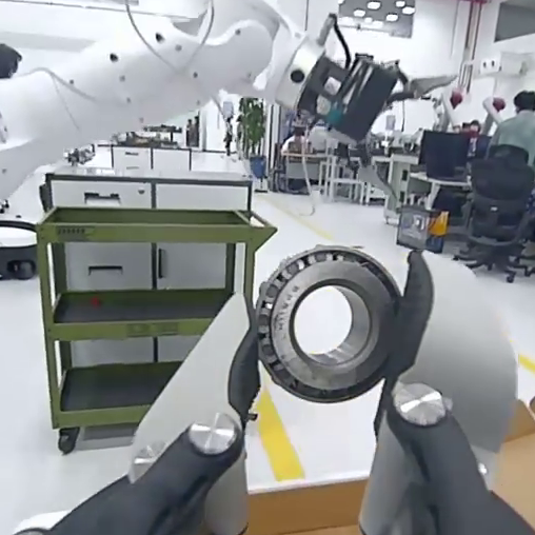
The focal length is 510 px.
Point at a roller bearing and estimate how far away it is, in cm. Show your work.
Position in the image: (329, 382)
Edge pixels: (306, 399), (339, 246)
Span in pixels = √((339 − 306)² + (399 − 246)²) = 157 px
Physical span ≈ 4.0 cm
Distance = focal length × physical span ÷ span in pixels = 510 × 4.0 ÷ 157 = 13.0 cm
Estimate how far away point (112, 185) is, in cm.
178.7
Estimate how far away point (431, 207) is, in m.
4.61
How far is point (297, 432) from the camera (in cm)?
188.4
